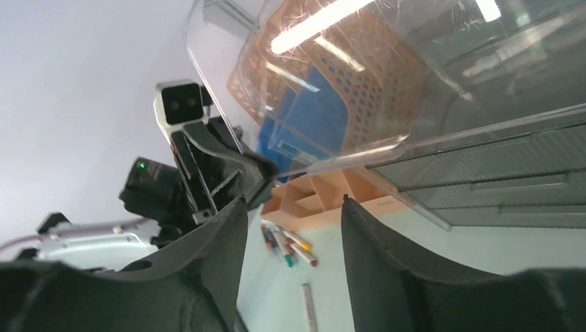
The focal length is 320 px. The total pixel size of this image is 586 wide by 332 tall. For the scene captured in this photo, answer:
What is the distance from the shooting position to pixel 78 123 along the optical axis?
32.01 inches

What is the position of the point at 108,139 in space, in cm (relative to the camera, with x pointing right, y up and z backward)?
(-49.4, 7.1, -84.4)

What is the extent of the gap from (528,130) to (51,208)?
0.99 m

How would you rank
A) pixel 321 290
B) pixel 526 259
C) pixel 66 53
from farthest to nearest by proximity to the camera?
pixel 66 53 → pixel 321 290 → pixel 526 259

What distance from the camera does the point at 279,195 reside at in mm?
679

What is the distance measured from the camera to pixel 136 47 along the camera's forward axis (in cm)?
85.0

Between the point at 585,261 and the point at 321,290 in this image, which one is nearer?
the point at 585,261

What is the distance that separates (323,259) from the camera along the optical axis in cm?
57.3

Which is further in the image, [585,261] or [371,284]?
[585,261]

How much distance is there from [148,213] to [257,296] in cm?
41.6

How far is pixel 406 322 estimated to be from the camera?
2.37 inches

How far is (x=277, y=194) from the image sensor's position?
26.74 inches

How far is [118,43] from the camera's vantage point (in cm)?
83.3

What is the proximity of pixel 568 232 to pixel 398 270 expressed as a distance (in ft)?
1.08

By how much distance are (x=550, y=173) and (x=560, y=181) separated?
0.01m

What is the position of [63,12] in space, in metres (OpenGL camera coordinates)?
(-0.571, 0.380, -0.781)

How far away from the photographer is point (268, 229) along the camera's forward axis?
2.668 ft

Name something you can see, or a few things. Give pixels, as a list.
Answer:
- box (438, 99)
